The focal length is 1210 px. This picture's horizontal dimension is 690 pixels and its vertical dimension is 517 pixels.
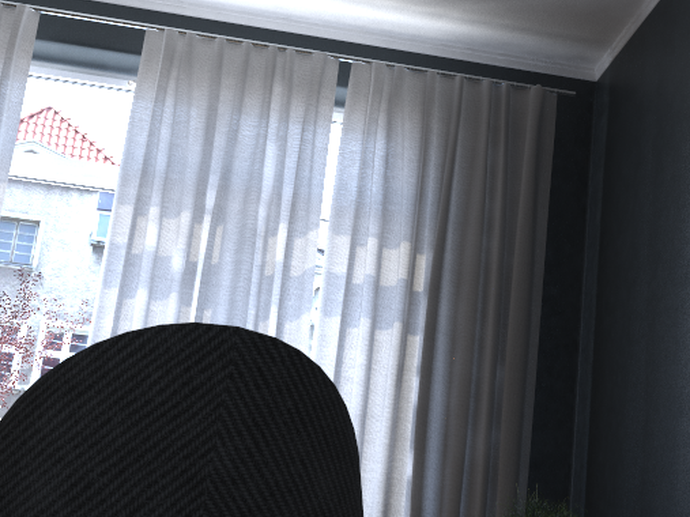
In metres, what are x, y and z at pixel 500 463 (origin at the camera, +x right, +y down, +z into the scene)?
(0.63, 0.83, 4.88)

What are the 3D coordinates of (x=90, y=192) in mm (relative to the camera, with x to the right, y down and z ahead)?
(-1125, -293, 5420)

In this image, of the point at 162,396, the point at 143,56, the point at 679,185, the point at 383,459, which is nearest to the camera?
the point at 162,396

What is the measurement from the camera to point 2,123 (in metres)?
5.02

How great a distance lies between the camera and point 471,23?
5312 mm

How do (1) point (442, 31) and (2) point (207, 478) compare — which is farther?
(1) point (442, 31)

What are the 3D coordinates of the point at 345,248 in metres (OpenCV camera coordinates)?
(0.00, -0.04, 5.07)

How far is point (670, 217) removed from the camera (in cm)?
433

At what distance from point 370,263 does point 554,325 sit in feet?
2.89

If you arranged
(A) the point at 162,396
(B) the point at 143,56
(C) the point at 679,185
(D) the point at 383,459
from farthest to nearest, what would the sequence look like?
(B) the point at 143,56 > (D) the point at 383,459 > (C) the point at 679,185 > (A) the point at 162,396

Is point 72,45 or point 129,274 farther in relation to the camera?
point 72,45

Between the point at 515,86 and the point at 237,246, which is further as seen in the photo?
the point at 515,86

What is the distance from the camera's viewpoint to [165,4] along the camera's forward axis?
17.9 feet

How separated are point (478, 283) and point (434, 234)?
29 cm

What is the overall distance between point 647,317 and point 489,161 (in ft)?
3.78

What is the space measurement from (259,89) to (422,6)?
0.79m

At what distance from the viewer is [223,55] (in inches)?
206

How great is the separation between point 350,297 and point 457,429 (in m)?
0.70

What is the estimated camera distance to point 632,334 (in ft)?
15.0

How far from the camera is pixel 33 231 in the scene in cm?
535

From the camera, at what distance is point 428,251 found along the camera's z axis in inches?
201

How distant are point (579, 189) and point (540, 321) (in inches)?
25.6

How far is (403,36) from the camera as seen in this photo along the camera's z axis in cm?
551
